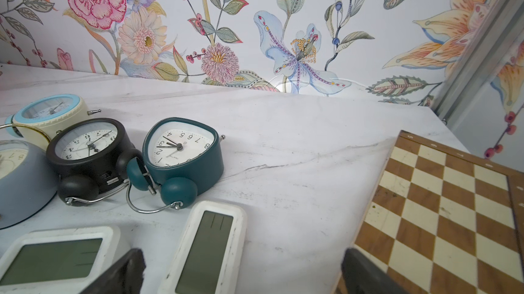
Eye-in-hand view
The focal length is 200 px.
<question>Which is nearer the left edge of the frame, the black clock at [91, 150] or the teal clock at [180, 161]?</question>
<answer>the black clock</answer>
<question>If a robot wrongly reported which side of the black clock at [91, 150] the teal clock at [180, 161] is on, what did it report, right or left?</question>
<answer>left</answer>
